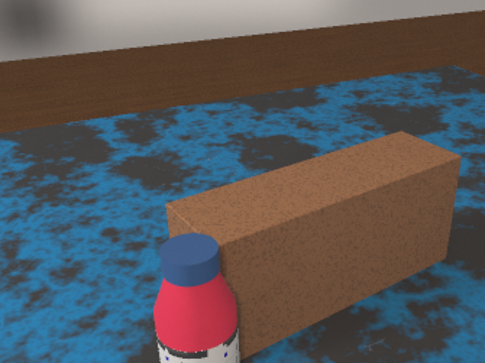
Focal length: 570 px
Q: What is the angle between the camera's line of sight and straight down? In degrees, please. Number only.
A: 63
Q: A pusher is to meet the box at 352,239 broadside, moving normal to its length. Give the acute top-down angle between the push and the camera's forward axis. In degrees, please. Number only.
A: 32
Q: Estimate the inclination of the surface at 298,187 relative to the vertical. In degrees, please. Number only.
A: 90
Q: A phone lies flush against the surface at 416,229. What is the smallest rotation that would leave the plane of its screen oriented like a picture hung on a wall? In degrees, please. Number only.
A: 0
